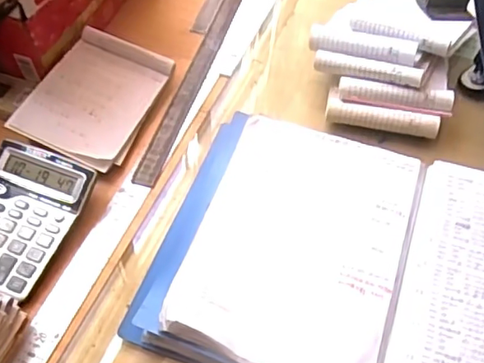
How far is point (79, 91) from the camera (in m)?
0.694
